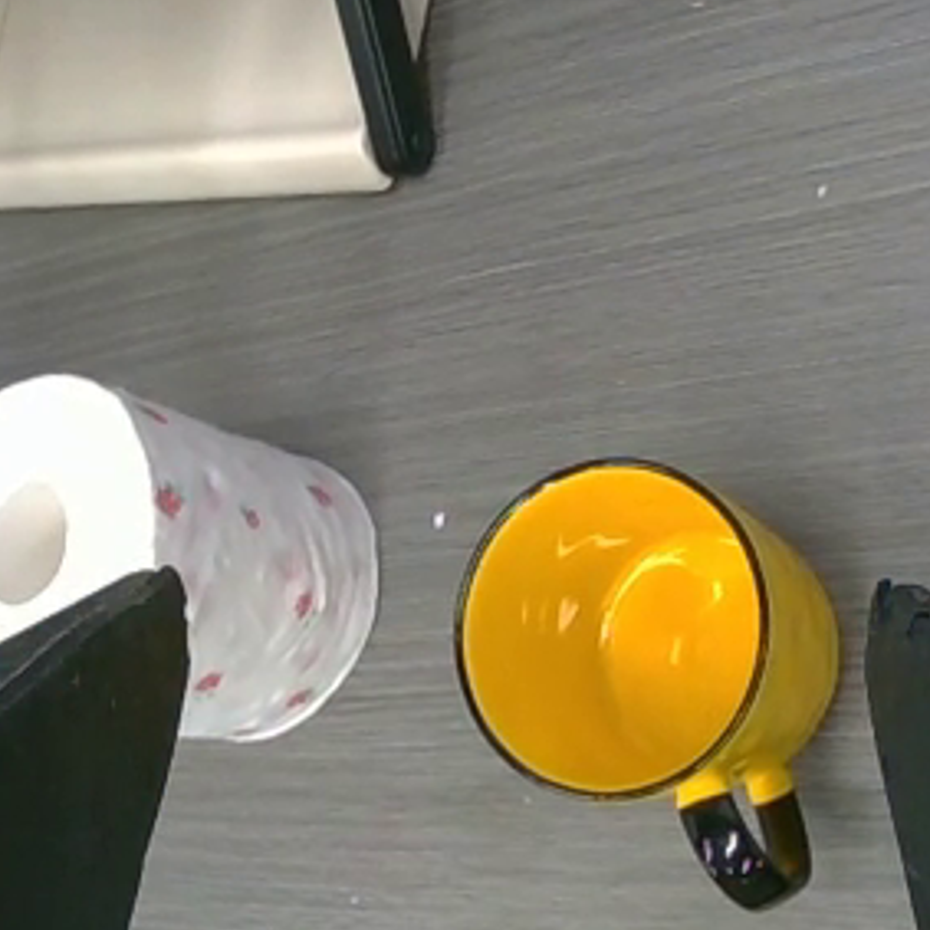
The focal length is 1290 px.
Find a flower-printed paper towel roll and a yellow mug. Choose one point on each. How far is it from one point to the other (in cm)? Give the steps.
Flower-printed paper towel roll: at (70, 484), depth: about 38.4 cm
Yellow mug: at (649, 649), depth: about 40.1 cm
Gap in the image plane: about 18.2 cm
Depth gap = 40.1 - 38.4 = 1.7 cm
Straight-line distance = sqrt(gap in the image plane^2 + depth gap^2) = sqrt(18.2^2 + 1.7^2) = 18.3 cm
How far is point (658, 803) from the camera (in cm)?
40.2
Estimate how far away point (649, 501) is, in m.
0.359
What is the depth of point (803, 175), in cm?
42.5
